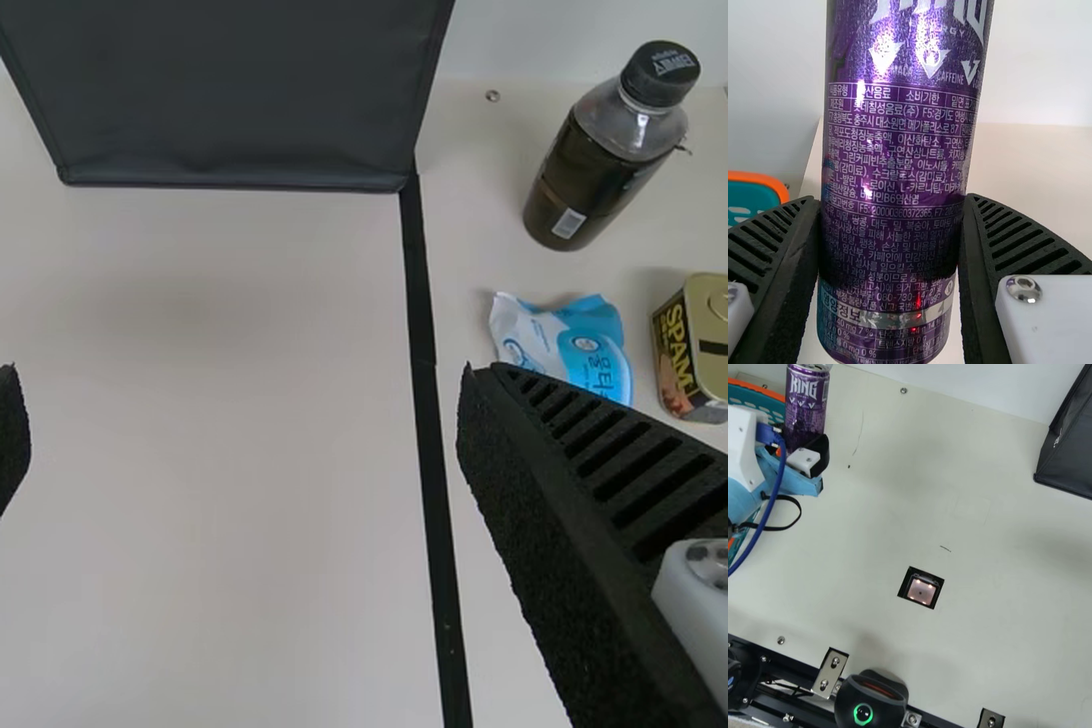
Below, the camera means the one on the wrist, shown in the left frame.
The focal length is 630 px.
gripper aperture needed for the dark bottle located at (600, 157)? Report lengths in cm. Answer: 7.2 cm
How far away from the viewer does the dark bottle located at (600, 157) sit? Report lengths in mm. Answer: It's 416 mm away.
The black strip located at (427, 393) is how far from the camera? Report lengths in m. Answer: 0.461 m from the camera.
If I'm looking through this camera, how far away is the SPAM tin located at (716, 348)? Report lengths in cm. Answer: Looks like 42.8 cm.
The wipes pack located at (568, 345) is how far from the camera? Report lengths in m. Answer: Looks like 0.411 m.
